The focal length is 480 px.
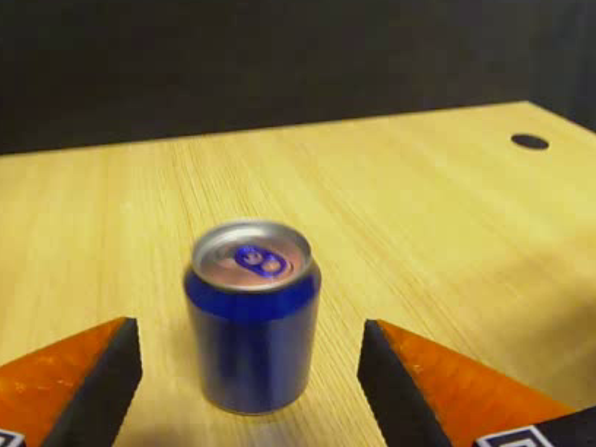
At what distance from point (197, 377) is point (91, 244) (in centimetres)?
19.4

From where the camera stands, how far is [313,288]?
198mm

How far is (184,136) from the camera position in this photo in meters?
0.577

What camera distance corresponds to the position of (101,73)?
47.5cm

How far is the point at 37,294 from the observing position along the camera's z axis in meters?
0.335

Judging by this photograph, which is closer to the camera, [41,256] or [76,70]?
[41,256]

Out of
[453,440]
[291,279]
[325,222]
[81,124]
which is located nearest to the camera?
[453,440]

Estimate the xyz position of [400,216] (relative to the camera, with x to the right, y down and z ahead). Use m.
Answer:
(0.101, -0.005, 0.452)

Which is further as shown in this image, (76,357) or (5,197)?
(5,197)

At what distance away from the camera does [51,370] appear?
0.350 feet

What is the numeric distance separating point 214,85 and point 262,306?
0.429 metres

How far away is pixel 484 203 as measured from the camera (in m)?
0.470

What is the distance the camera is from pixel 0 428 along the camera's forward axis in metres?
0.078

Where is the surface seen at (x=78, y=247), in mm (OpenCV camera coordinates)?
(-198, 31, 393)

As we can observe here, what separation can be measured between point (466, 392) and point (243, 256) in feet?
0.377

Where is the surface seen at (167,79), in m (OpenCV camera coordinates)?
(-0.154, -0.191, 0.512)

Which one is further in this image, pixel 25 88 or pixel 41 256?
pixel 25 88

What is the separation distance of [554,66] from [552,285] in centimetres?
55.2

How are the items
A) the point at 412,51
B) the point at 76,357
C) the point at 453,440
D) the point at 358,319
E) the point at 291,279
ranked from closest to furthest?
the point at 453,440 → the point at 76,357 → the point at 291,279 → the point at 358,319 → the point at 412,51

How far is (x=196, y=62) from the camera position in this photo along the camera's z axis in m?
0.506

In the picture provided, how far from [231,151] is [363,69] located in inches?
8.53

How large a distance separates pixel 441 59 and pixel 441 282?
412 mm

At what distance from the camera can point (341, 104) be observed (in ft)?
2.034
